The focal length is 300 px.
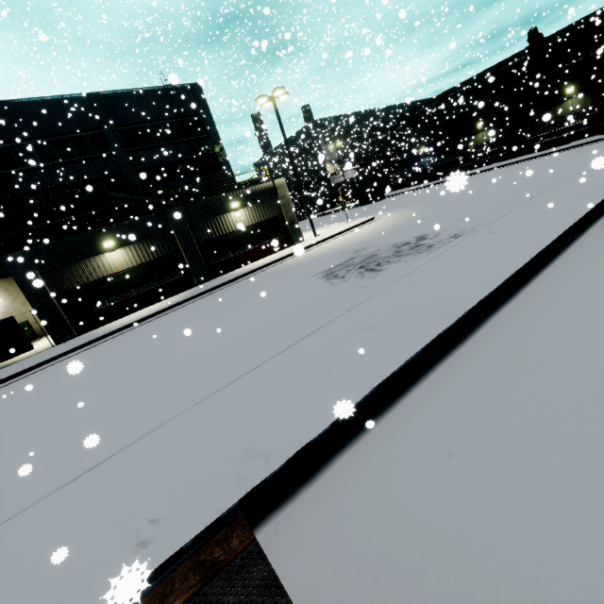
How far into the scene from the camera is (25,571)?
10.7 ft

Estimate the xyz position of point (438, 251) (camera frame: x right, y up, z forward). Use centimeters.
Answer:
(416, 154, 920)

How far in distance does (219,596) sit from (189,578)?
0.21 metres

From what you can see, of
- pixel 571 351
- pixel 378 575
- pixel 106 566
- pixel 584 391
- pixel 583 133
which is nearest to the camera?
pixel 378 575

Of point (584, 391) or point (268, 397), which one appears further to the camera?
point (268, 397)

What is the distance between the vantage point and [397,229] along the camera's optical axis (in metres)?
16.5

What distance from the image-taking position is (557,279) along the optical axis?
634cm

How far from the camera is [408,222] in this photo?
17.7 meters

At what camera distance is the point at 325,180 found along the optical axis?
182 feet

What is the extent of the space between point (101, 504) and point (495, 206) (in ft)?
55.5

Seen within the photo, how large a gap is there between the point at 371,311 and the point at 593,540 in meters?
4.70

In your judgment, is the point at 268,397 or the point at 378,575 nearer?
the point at 378,575

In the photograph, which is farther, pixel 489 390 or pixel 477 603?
pixel 489 390

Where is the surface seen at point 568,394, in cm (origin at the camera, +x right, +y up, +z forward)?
(325, -112, 368)

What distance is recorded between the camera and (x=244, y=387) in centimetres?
540

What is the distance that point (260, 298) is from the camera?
1216 centimetres

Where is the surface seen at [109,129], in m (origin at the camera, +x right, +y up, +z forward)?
(-14.68, 13.10, 22.97)

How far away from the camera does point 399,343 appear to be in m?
5.07

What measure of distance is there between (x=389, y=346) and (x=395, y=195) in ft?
127

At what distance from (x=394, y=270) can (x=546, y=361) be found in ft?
19.5

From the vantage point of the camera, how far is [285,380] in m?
5.16

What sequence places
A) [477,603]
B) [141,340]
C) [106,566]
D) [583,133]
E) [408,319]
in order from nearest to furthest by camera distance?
[477,603]
[106,566]
[408,319]
[141,340]
[583,133]

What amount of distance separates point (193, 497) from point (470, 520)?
113 inches
